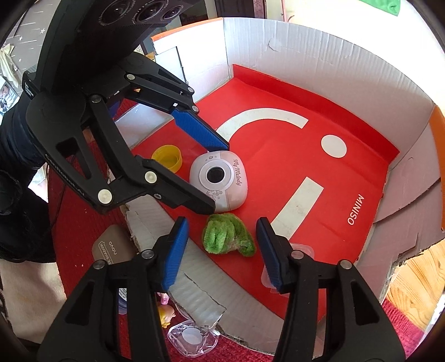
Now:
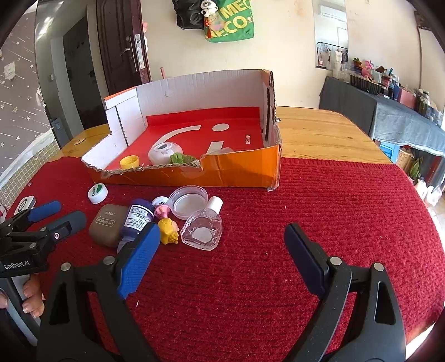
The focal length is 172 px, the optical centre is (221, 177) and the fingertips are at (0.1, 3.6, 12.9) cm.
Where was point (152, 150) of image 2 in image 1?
[197, 175]
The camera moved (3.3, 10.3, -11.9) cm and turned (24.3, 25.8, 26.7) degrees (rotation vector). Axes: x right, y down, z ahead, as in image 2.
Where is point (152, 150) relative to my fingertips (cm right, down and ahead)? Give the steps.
Match in image 1: (197, 175)
Lens distortion: small
Corrected for the turn = (197, 175) rotated by (-24.3, -25.8, -26.7) degrees = (123, 296)
Disparity in y = 296 - 150 = 146 px
Pixels from centre = 296 - 177 = 119 px
Depth = (focal length * move down - pixels from centre * move ahead) / disparity = (172 * 10.3 - 119 * (-11.9)) / 146 = (1771.6 - (-1416.1)) / 146 = 3187.7 / 146 = 21.8 cm
Right of the camera: about -9.3 cm
Down from the camera: about -3.6 cm
Offset = (right, down, depth) - fingertips = (-9.3, -3.6, 21.8) - (0.1, 3.6, 12.9) = (-9.4, -7.2, 8.9) cm
Between the fingers? no
